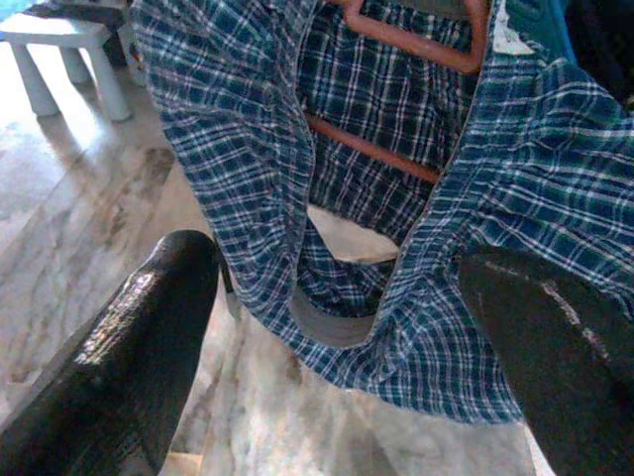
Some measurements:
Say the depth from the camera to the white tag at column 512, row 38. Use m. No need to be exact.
0.15
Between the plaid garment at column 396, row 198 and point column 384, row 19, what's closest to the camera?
point column 384, row 19
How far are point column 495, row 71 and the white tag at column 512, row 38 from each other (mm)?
14
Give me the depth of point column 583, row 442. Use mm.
63
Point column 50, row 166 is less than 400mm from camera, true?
no
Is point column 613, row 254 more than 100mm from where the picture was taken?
yes
